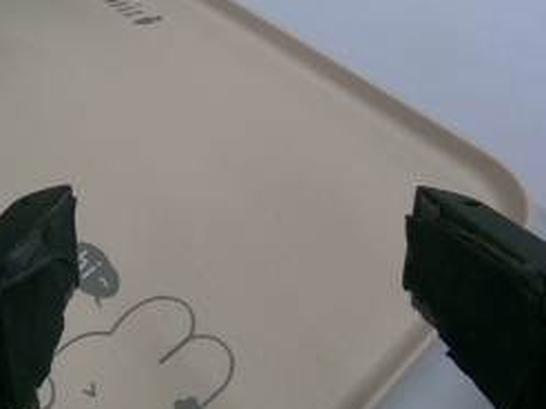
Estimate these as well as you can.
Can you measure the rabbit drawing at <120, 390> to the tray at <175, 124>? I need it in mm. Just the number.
143

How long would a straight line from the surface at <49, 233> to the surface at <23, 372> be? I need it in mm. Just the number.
24

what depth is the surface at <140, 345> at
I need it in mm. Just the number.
186

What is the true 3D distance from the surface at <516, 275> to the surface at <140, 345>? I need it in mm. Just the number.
147

